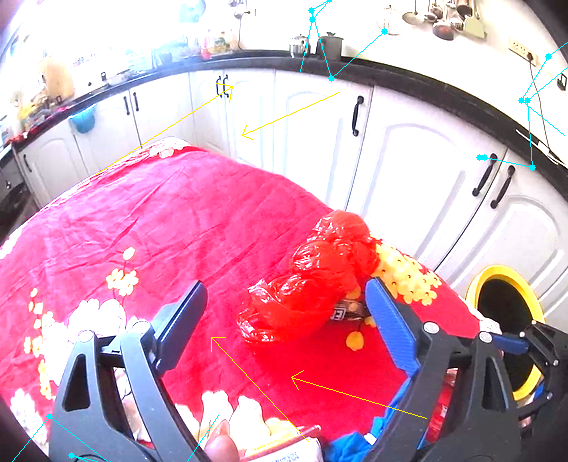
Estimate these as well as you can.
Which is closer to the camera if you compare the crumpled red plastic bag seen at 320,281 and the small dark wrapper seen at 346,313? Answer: crumpled red plastic bag
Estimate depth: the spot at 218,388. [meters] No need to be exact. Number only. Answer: 0.12
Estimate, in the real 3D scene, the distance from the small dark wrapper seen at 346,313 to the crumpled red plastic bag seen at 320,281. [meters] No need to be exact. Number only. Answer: 0.05
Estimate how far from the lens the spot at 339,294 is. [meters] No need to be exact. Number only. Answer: 0.14
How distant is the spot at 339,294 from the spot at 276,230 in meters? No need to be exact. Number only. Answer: 0.11
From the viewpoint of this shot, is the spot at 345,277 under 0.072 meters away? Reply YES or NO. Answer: NO
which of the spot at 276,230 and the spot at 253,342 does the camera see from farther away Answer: spot at 276,230
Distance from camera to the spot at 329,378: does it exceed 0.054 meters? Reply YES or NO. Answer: YES
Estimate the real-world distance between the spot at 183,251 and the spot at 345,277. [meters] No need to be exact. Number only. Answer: 0.16
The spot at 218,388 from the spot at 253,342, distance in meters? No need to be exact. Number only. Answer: 0.05
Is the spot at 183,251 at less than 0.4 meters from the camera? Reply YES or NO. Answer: YES
